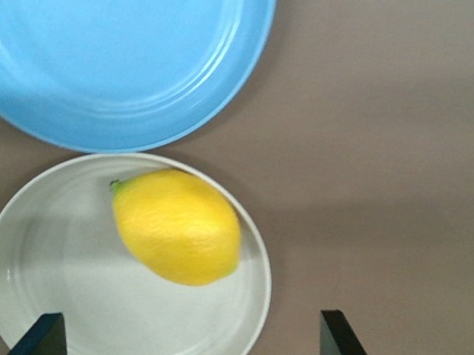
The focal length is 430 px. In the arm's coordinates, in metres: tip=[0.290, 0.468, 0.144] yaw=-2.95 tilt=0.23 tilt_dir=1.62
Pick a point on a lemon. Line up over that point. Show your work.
Lemon: at (177, 227)
Spot straight below the gripper: (207, 201)
Offset right in the image ≈ -0.017 m
Offset up in the image ≈ -0.010 m
Image right, in the arm's axes = (cos(yaw), sin(yaw)) = (cos(-2.95), sin(-2.95)) = (-0.982, -0.190)
Image up, in the arm's axes = (-sin(yaw), cos(yaw)) = (0.190, -0.982)
Move = offset right × image right + offset up × image up = -0.017 × (-0.982, -0.190) + (-0.010) × (0.190, -0.982) = (0.015, 0.013) m
Target = tip + move = (0.290, 0.468) + (0.015, 0.013) = (0.305, 0.481) m
Distance to move = √(0.015² + 0.013²) = 0.01985 m
Lined up before the move (within 0.02 m)? 0.01985 < 0.02, so yes
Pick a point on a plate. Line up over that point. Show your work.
Plate: at (125, 330)
Spot straight below the gripper: (207, 201)
Offset right in the image ≈ -0.068 m
Offset up in the image ≈ -0.125 m
Image right, in the arm's axes = (cos(yaw), sin(yaw)) = (cos(-2.95), sin(-2.95)) = (-0.982, -0.190)
Image up, in the arm's axes = (-sin(yaw), cos(yaw)) = (0.190, -0.982)
Move = offset right × image right + offset up × image up = -0.068 × (-0.982, -0.190) + (-0.125) × (0.190, -0.982) = (0.043, 0.136) m
Target = tip + move = (0.290, 0.468) + (0.043, 0.136) = (0.333, 0.604) m
Distance to move = √(0.043² + 0.136²) = 0.143 m
Lined up before the move (within 0.02 m)? 0.143 ≥ 0.02, so no
